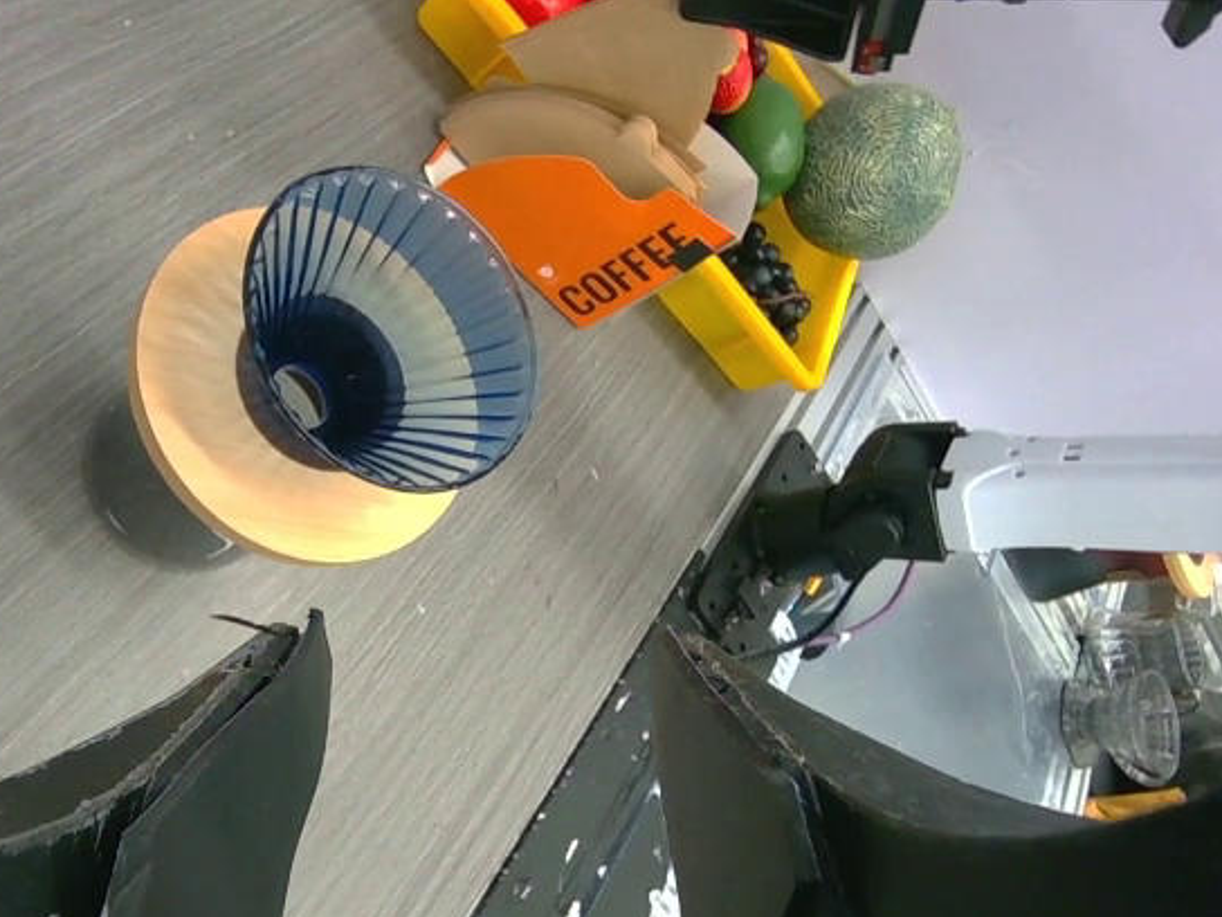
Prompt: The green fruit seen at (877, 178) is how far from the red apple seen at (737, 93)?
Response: I get 4.4 in.

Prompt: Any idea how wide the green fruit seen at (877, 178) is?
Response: Somewhere near 4.1 in.

